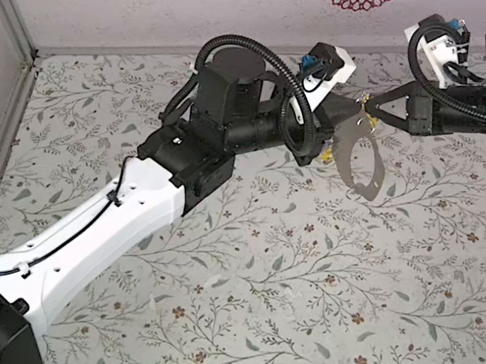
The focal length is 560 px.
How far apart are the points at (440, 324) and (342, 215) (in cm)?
23.1
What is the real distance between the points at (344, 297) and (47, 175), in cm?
57.9
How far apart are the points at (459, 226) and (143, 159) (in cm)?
64.0
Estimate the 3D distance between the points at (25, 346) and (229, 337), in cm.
47.8
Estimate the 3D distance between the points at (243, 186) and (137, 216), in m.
0.53
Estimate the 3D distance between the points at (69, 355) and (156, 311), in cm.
13.9
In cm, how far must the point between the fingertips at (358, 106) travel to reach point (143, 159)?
29.2
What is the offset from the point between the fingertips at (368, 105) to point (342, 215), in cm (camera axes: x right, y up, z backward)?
-0.2, -19.5, -24.1
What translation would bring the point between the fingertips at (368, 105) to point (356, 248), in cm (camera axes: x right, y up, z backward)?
1.6, -24.3, -20.2
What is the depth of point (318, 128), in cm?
63.0
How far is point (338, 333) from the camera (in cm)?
86.0
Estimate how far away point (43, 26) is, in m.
1.22
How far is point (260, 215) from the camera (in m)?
0.99
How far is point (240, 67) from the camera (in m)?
0.57
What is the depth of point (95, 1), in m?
1.17
